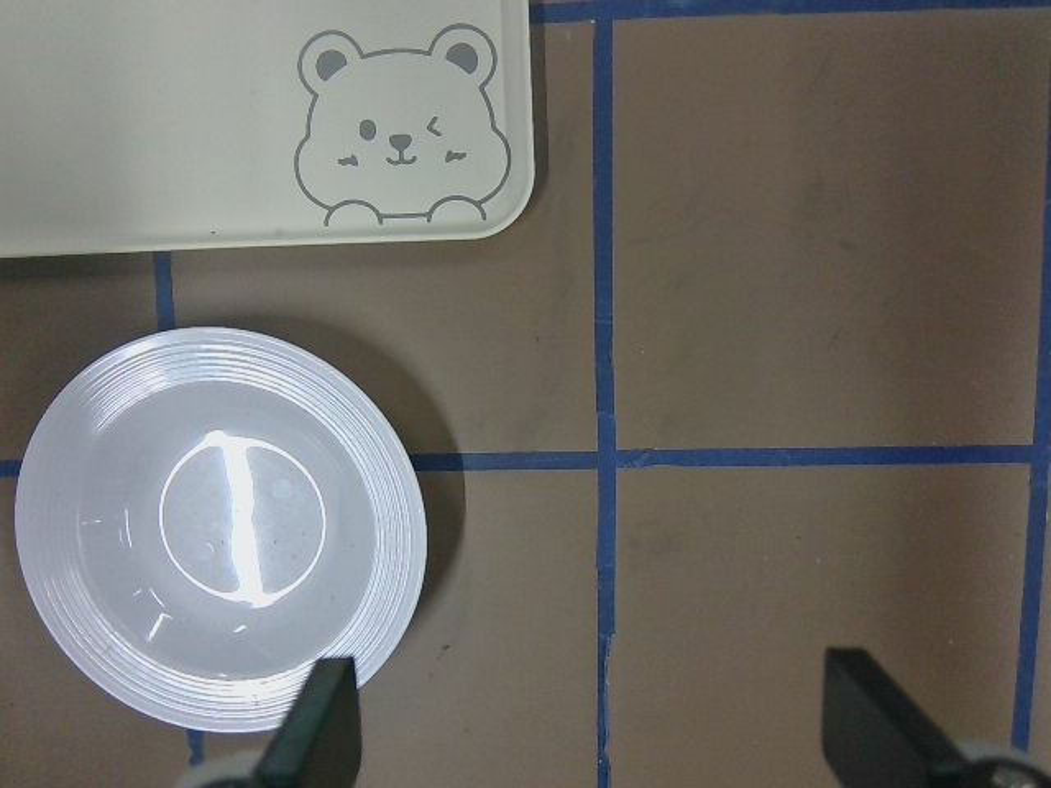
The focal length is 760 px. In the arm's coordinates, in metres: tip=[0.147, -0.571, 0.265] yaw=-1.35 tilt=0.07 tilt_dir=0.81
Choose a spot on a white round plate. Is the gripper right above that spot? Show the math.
White round plate: at (220, 526)
Where the gripper would land: (570, 471)
Offset right in the picture ≈ -0.199 m
Offset up in the picture ≈ -0.028 m
Picture right, in the arm's axes = (cos(yaw), sin(yaw)) = (cos(-1.35), sin(-1.35)) = (0.219, -0.976)
Picture up, in the arm's axes = (-sin(yaw), cos(yaw)) = (0.976, 0.219)
Move = offset right · picture right + offset up · picture up = -0.199 · (0.219, -0.976) + (-0.028) · (0.976, 0.219) = (-0.071, 0.188) m
Goal = tip + move = (0.147, -0.571) + (-0.071, 0.188) = (0.076, -0.383) m
Distance to move = √((-0.071)² + 0.188²) = 0.201 m
Lined up (within 0.02 m)? 0.201 ≥ 0.02, so no
